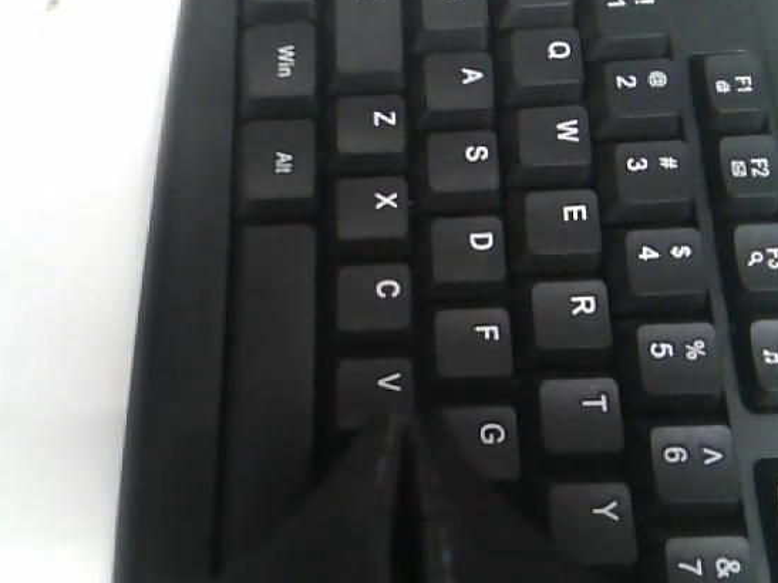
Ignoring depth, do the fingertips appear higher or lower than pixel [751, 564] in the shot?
Higher.
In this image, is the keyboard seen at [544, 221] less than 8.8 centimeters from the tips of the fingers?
Yes.
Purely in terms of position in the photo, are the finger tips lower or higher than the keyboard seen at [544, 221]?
Lower.
